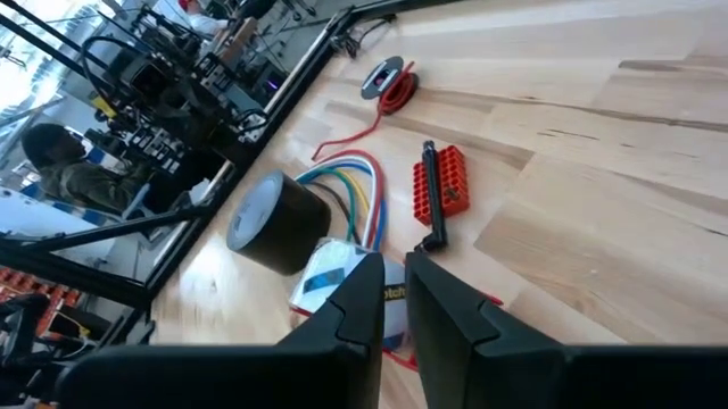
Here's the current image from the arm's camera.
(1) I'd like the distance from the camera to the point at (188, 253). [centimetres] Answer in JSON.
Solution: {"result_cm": 73.5}
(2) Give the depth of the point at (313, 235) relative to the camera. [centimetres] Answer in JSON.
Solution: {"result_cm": 41.1}
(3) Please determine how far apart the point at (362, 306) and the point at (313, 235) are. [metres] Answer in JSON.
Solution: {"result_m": 0.346}
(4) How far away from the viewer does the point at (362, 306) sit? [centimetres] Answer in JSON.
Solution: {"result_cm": 7.0}
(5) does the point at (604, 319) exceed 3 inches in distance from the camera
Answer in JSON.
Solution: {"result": true}
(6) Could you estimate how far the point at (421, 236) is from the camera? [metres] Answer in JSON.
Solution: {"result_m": 0.315}
